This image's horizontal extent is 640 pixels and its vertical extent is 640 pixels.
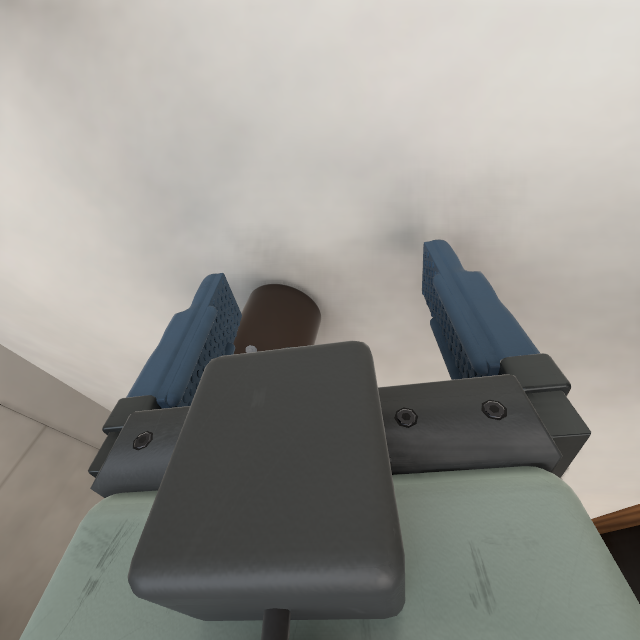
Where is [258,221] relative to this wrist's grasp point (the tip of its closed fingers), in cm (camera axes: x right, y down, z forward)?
(-3.7, -3.7, 2.3)

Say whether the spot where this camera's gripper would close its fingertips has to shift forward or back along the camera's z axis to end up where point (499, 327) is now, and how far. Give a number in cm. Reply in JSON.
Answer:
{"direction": "back", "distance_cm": 6.3}

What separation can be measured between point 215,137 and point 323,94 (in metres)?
0.055

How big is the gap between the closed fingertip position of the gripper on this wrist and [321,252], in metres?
0.037

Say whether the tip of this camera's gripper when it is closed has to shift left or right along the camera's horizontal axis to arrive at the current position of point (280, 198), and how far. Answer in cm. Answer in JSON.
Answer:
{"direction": "left", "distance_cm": 2.3}

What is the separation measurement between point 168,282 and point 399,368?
200mm

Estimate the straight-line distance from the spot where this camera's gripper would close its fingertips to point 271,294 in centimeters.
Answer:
6.1

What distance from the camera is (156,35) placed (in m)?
0.121

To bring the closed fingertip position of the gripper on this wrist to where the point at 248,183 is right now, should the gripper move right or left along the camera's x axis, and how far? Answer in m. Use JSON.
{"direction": "left", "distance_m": 0.039}

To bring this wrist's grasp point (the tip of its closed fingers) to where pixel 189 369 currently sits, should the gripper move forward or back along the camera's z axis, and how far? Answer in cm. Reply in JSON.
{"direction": "back", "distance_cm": 4.9}

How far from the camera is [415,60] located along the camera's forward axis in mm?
110

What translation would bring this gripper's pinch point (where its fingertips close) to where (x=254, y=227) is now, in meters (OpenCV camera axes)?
(-0.041, -0.035, 0.027)

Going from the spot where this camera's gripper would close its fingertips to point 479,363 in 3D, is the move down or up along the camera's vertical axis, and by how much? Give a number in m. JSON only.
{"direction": "down", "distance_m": 0.031}

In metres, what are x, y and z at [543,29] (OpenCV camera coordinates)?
(0.069, -0.090, 0.097)

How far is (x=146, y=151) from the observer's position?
16.1 cm

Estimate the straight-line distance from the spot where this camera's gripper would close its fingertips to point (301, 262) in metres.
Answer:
0.046

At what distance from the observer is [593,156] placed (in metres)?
0.120

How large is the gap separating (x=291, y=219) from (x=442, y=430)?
141 millimetres

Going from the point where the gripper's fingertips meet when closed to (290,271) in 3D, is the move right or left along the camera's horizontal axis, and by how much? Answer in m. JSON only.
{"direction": "left", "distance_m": 0.022}

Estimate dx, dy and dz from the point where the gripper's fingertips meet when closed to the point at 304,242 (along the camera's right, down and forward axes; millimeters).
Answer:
(-11, -26, 27)
